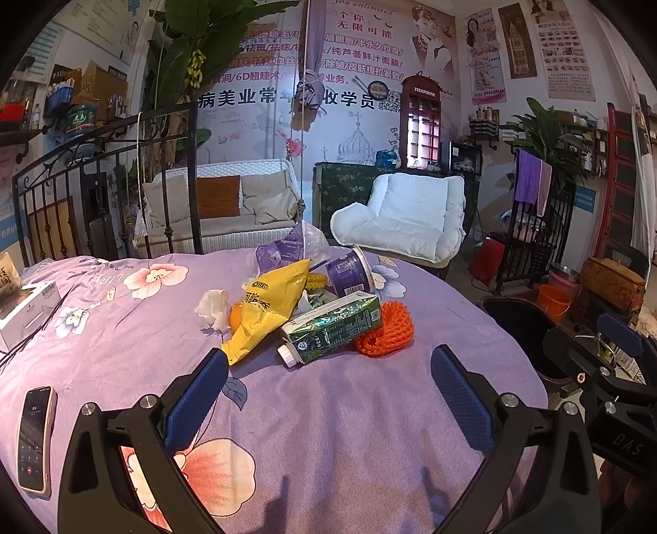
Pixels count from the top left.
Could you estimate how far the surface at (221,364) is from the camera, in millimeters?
~99mm
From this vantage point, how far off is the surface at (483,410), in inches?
~2.4in
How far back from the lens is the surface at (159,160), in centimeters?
~170.2cm
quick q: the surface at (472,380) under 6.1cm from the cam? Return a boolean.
false
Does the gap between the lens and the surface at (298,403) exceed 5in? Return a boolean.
true
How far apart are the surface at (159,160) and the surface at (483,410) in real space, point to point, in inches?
~99.3in
